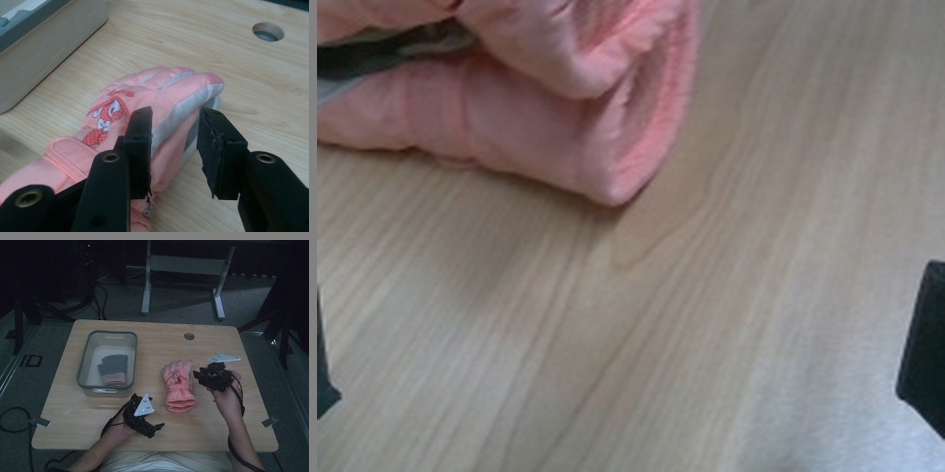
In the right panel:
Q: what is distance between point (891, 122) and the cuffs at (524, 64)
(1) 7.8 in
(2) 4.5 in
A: 2
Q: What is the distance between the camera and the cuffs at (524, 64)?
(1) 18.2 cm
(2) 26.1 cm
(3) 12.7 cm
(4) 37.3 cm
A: 3
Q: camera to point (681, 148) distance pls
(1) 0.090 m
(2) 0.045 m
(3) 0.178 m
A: 3
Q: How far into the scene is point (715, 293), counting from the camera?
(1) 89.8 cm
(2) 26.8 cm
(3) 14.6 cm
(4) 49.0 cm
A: 3
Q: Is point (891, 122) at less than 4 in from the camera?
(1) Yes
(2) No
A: 2
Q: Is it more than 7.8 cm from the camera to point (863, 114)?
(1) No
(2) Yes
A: 2
